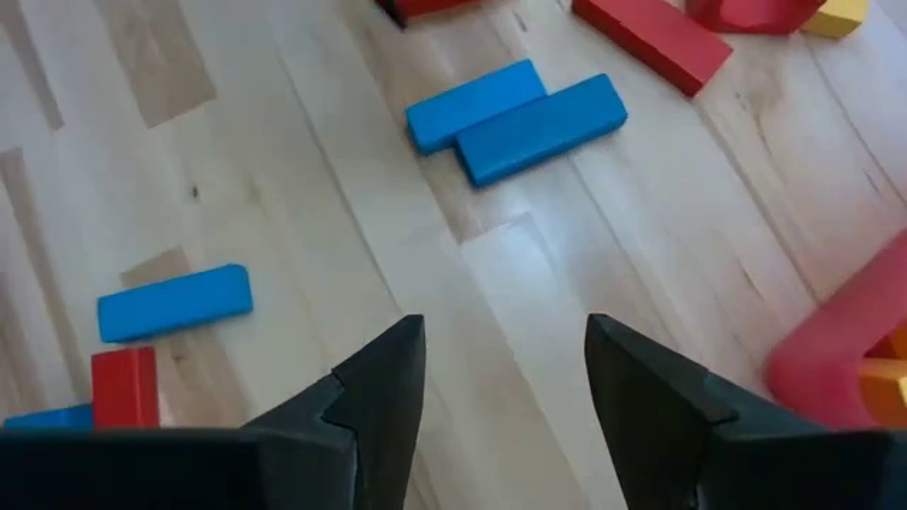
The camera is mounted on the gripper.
> If the camera image were mistakenly flipped horizontally, would the yellow block at (883, 373) appear to the right or left of the gripper?
Left
> Tapping the blue block at (543, 128) on its right side as the camera sees it: will that move the blue block at (543, 128) away from the yellow block at (883, 373)?
Yes
> After a horizontal flip of the picture, would the red block at (124, 370) sit further to the left or right than the blue block at (543, 128)?
Right
> If your eyes travel up the frame, which of the blue block at (543, 128) or the yellow block at (883, 373) is the final one they meet?
The blue block
> When laying out callouts, which side of the red block at (124, 370), left or right, is nearer the gripper?
Right
